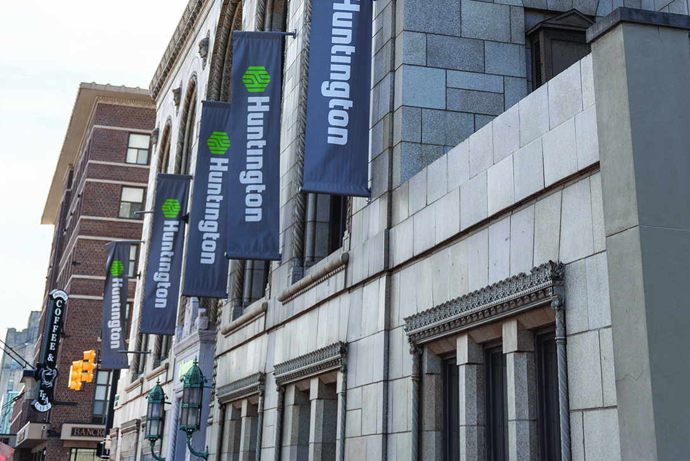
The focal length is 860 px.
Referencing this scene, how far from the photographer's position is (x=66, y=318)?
5082cm

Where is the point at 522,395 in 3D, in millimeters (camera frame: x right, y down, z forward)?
(1555, 1446, 7483)

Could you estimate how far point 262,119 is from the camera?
14.5 meters

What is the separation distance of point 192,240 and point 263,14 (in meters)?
5.15

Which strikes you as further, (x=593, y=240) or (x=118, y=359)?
(x=118, y=359)

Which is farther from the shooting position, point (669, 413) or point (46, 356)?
point (46, 356)

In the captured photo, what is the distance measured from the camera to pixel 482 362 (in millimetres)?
8419

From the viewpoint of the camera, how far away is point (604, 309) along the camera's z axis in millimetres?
6419

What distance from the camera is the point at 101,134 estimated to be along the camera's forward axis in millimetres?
54093

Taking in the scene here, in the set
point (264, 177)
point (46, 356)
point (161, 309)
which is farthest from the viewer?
point (46, 356)

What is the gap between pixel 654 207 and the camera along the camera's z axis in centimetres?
592

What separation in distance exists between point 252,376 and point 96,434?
37.5 meters

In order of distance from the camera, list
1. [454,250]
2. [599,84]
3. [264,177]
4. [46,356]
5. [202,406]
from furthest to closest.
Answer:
[46,356] > [202,406] > [264,177] > [454,250] > [599,84]

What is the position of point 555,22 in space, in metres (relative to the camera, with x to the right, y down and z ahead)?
(2.76, -2.72, 11.31)

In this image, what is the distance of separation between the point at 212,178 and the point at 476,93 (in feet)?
26.9

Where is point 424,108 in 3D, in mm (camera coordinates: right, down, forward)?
(991, -1520, 10758)

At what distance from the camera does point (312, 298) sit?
42.7ft

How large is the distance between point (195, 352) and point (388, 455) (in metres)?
10.4

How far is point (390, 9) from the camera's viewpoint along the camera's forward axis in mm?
11510

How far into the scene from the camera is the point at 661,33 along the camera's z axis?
6387 mm

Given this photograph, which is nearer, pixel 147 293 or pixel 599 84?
pixel 599 84

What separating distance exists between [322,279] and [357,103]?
2723mm

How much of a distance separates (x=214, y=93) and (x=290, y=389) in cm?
1135
